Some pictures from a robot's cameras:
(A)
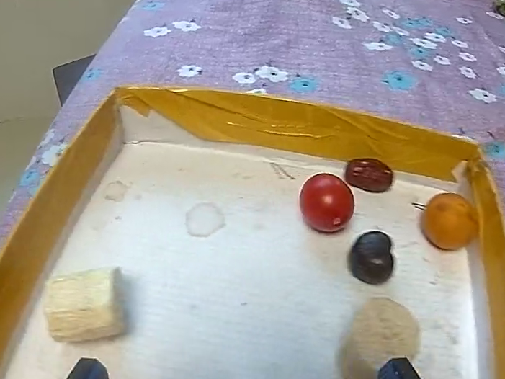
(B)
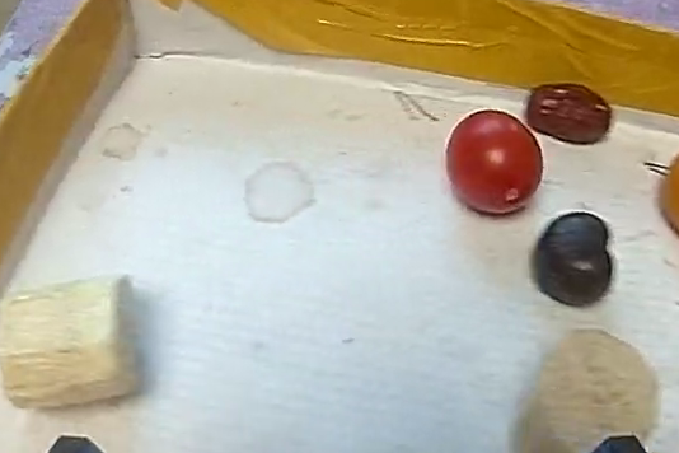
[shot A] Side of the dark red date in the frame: right.
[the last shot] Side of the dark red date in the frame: right.
